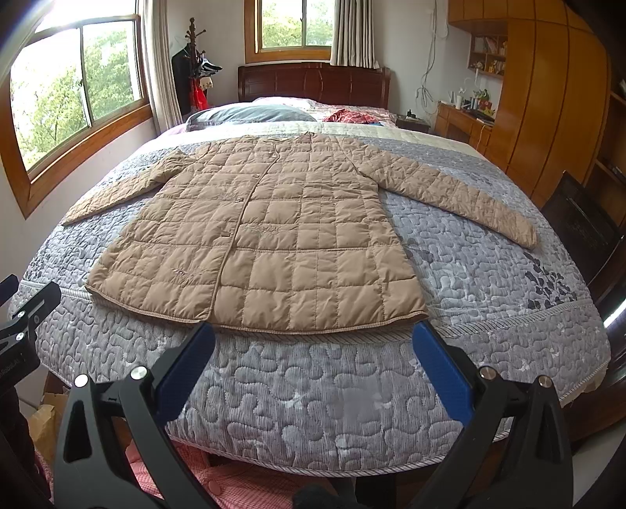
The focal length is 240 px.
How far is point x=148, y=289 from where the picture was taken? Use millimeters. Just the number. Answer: 266
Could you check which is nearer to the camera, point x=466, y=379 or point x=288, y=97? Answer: point x=466, y=379
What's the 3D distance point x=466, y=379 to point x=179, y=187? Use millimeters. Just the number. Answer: 531
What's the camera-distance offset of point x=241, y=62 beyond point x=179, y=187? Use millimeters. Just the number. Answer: 1669
